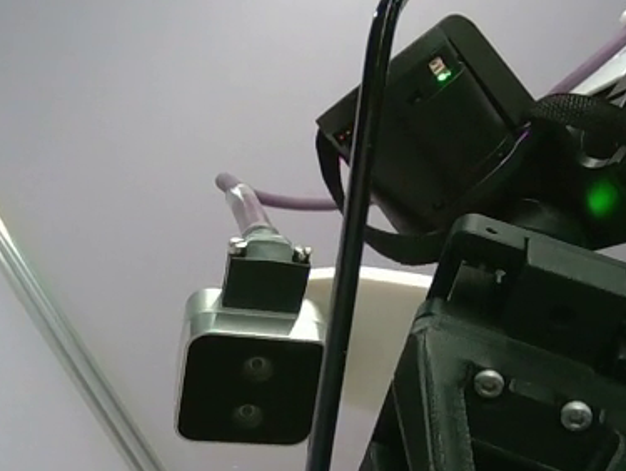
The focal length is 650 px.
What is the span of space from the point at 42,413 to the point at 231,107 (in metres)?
0.457

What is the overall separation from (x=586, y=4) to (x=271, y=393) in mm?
646

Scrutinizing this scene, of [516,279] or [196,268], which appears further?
[196,268]

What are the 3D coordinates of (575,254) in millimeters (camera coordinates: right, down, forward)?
(68, 5, 171)

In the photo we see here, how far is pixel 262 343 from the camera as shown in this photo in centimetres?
18.3

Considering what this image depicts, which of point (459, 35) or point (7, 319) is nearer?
point (459, 35)

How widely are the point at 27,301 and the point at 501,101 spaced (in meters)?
0.798

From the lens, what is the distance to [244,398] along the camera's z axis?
0.191 metres

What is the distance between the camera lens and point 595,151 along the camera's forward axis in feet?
0.837

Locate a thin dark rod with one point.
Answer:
[348, 268]

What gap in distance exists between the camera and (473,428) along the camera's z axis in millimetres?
154

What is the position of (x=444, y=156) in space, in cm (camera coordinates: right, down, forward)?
(4.6, -2.7, 23.2)

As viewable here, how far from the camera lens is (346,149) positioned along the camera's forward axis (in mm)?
241

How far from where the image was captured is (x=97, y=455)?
0.866 metres

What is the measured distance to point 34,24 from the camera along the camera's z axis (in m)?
0.828

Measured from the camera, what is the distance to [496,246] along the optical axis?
6.67 inches

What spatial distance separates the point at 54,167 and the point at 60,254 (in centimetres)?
11.6

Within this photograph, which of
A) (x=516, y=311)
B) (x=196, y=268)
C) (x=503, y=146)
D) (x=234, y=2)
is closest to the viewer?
(x=516, y=311)
